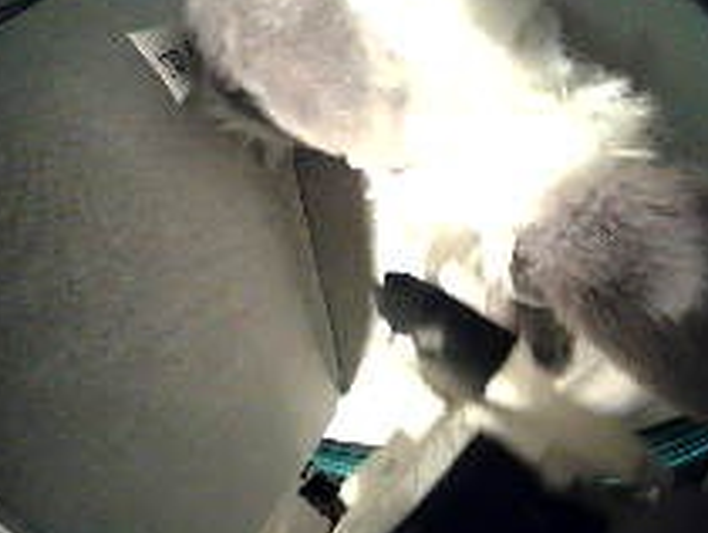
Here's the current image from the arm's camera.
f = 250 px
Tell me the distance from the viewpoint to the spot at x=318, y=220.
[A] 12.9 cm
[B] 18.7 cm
A

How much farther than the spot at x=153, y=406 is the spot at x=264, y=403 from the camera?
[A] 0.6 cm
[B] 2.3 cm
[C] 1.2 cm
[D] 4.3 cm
D

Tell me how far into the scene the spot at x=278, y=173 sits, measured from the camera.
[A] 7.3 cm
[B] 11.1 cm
B

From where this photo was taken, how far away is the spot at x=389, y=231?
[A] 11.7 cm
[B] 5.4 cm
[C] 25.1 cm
A

